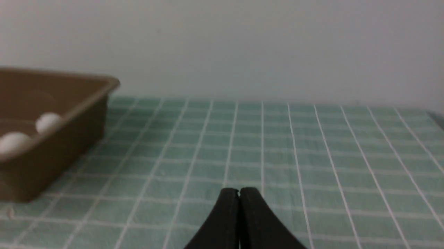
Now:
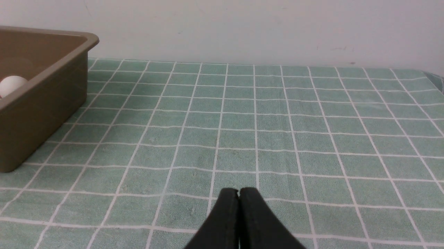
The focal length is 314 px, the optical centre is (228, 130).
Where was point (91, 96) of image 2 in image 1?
[107, 130]
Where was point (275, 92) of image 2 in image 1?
[282, 129]
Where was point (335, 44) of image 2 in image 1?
[339, 85]
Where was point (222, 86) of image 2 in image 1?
[231, 123]
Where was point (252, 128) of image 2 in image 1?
[259, 164]
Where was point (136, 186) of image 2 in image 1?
[146, 218]
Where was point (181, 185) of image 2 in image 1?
[189, 217]
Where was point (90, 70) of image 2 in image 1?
[109, 108]
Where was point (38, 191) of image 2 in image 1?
[54, 221]
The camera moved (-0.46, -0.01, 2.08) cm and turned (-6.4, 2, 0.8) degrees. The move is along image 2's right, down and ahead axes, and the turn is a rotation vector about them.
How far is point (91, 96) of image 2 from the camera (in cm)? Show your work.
In image 1: (107, 130)
Lens distortion: small
Corrected for the turn = (107, 130) rotated by (6.4, -2, -0.8) degrees = (93, 96)
Shift in x = 93 − 91 = 2 px, too small to triangulate
Estimated depth ≈ 47.7 cm
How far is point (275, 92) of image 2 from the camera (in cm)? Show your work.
In image 1: (282, 129)
Lens distortion: small
Corrected for the turn = (282, 129) rotated by (6.4, -2, -0.8) degrees = (271, 93)
Shift in x = 271 − 275 = -4 px, too small to triangulate
Estimated depth ≈ 49.0 cm
